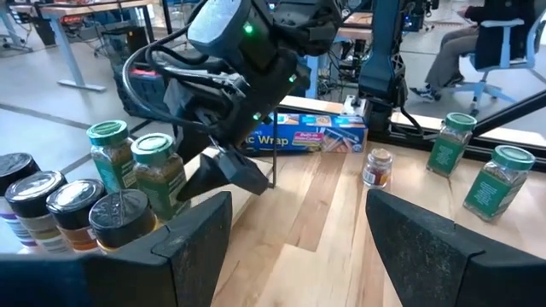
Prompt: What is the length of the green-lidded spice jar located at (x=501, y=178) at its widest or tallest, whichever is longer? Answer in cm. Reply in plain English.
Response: Best guess, 11.2 cm.

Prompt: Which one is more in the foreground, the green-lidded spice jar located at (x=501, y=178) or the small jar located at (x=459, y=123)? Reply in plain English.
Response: The green-lidded spice jar, I think.

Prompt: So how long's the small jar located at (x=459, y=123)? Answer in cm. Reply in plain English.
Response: Around 11.0 cm, longest side.

